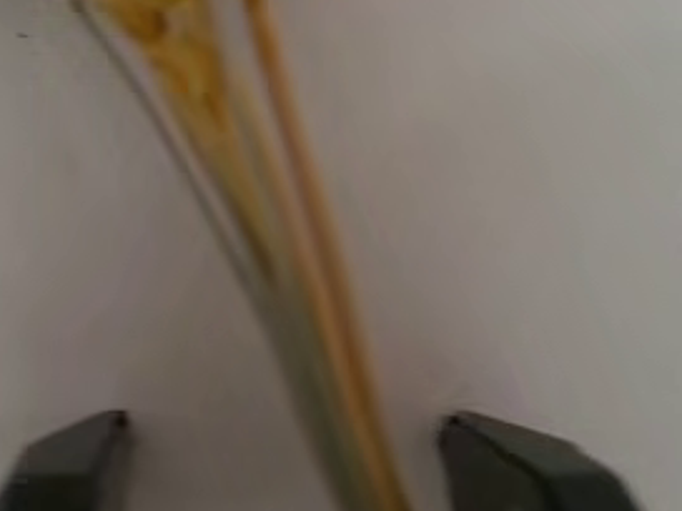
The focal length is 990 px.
From the viewpoint of this photo, point (362,452) is 10 cm away.
Measured from the camera, point (369,417) is 10 cm away.
The real-world distance between point (399,497) and point (194,472) is approximately 2 cm.
In this image, the depth of point (234,504) is roughly 10 cm.
Relative to the camera, point (419,118) sits at a depth of 11 cm.
The camera is separated from point (567,389) by 11 cm.
The camera sees point (399,497) at a depth of 10 cm.
Point (194,472) is at a depth of 10 cm.
